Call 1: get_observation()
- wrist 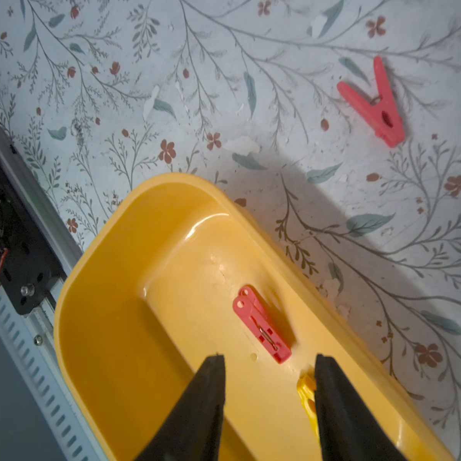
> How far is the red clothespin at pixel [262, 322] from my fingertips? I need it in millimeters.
The gap is 94 millimetres.
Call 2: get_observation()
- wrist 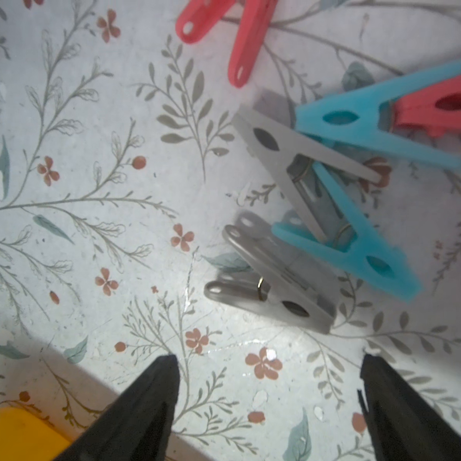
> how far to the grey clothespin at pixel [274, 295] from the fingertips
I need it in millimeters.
roughly 26 millimetres
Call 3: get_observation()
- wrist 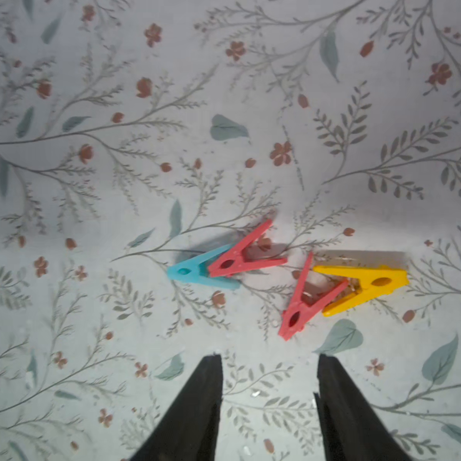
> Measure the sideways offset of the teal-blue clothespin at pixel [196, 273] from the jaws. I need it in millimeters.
It's 53 millimetres left.
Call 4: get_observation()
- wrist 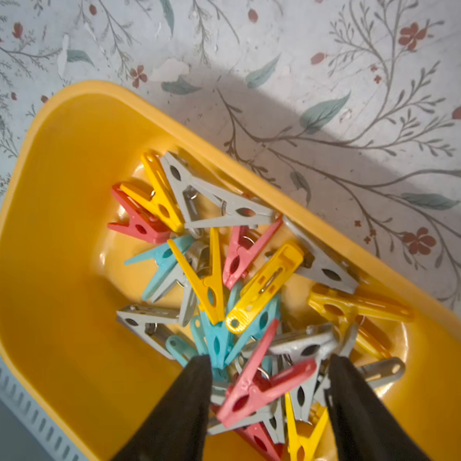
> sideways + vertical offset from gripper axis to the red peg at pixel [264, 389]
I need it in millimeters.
Roughly 2 millimetres left and 45 millimetres down.
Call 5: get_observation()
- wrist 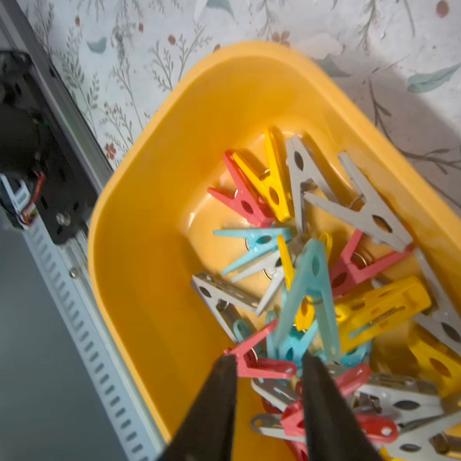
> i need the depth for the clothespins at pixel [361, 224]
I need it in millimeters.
Close to 138 millimetres.
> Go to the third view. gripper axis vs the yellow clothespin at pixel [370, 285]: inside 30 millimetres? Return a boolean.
False
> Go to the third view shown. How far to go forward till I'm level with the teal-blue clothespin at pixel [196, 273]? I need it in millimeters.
Approximately 89 millimetres.
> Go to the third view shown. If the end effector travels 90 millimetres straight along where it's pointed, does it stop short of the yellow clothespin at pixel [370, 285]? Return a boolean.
False
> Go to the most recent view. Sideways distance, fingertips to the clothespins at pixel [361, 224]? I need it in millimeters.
49 millimetres right or so.
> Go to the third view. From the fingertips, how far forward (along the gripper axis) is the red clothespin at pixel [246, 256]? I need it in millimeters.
94 millimetres ahead.
